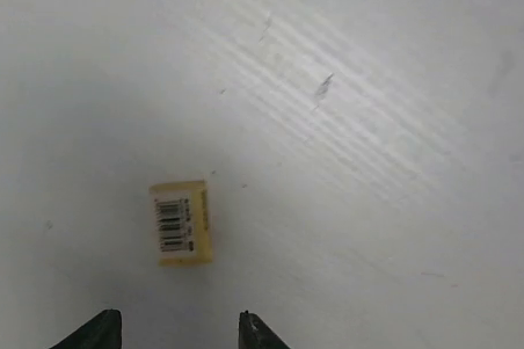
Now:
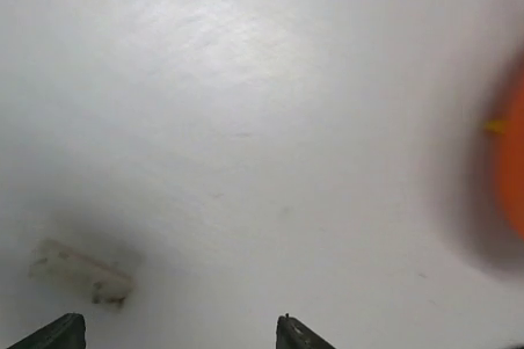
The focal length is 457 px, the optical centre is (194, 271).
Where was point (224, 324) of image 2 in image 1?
out of view
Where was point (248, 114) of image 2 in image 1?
out of view
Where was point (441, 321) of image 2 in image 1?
out of view
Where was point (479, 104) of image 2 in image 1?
out of view
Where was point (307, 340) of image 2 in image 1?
on the gripper
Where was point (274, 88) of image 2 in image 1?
out of view
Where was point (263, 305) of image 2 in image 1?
out of view
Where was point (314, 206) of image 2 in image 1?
out of view
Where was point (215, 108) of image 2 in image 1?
out of view
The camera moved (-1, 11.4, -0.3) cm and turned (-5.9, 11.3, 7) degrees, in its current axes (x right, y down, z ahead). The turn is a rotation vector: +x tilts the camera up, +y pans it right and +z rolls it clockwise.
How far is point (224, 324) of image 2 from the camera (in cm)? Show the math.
Same point in image 1: out of view, so can't triangulate
Depth ~ 27.2 cm
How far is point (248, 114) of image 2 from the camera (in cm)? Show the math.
Same point in image 1: out of view, so can't triangulate
Depth ~ 22.7 cm
